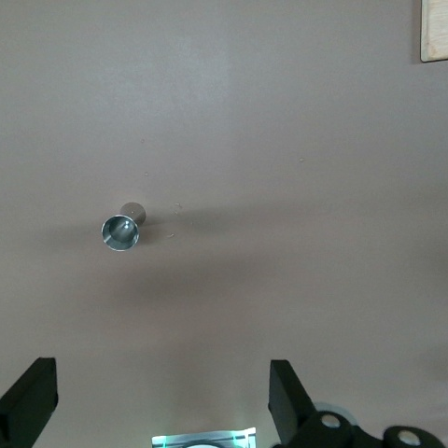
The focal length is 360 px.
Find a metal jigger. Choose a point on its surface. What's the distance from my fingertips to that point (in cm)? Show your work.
Where the fingertips would meet: at (165, 364), depth ~ 16.4 cm
Metal jigger: at (121, 229), depth ~ 48.8 cm
Ahead = object depth - fingertip depth = 48.8 - 16.4 = 32.4 cm
Right of the fingertips ~ -7.9 cm
Down from the fingertips ~ -6.1 cm
Total distance = sqrt(ahead**2 + right**2 + down**2) = sqrt(32.4**2 + (-7.9)**2 + (-6.1)**2) = 33.9 cm
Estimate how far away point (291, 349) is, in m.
0.642
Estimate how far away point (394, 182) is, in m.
0.569
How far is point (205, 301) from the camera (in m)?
0.615
